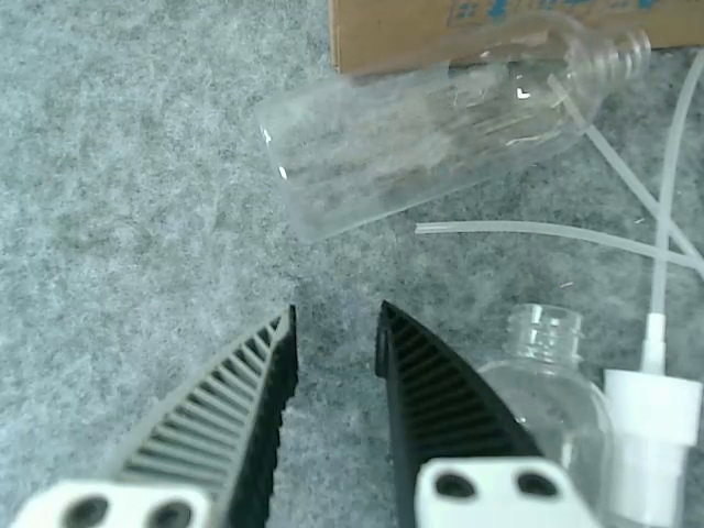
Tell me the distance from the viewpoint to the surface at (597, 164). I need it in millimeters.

174 millimeters

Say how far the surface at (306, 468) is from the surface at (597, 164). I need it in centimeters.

14.3 centimeters

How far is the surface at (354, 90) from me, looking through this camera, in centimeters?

17.1 centimeters

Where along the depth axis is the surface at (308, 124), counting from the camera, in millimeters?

170 millimeters

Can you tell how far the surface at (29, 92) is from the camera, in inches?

7.3 inches

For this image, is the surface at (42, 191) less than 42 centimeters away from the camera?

yep

